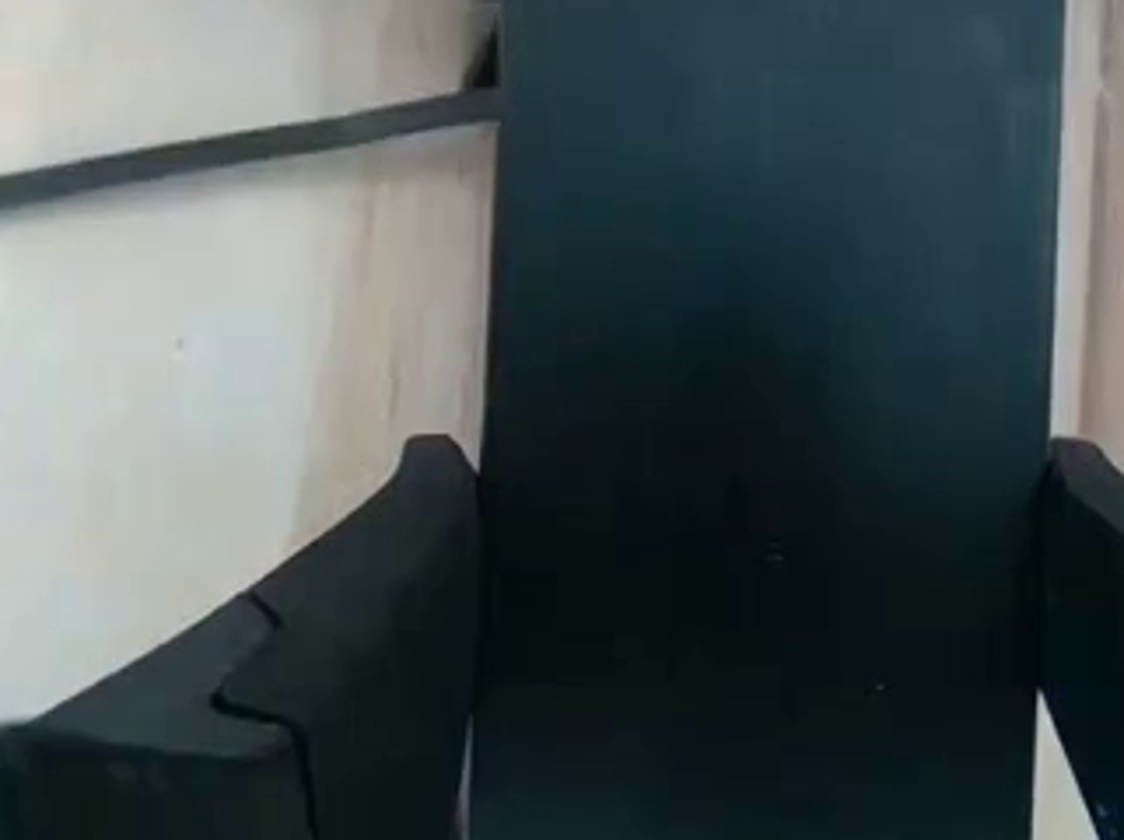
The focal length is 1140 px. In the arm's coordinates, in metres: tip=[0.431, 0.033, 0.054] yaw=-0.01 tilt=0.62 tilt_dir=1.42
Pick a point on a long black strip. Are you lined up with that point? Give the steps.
Long black strip: pixel (166, 162)
Where the gripper would land, going straight down: (778, 505)
Error right in the picture: about -0.079 m
Error up in the picture: about 0.052 m
Picture right, in the arm's axes = (cos(yaw), sin(yaw)) = (cos(-0.01), sin(-0.01)) = (1.000, -0.010)
Picture up, in the arm's axes = (-sin(yaw), cos(yaw)) = (0.010, 1.000)
Move = error right * picture right + error up * picture up = -0.079 * (1.000, -0.010) + 0.052 * (0.010, 1.000) = (-0.078, 0.053) m
Target = tip + move = (0.431, 0.033) + (-0.078, 0.053) = (0.353, 0.086) m
Distance to move = sqrt((-0.078)^2 + 0.053^2) = 0.094 m
Lined up (within 0.02 m)? 0.094 >= 0.02, so no
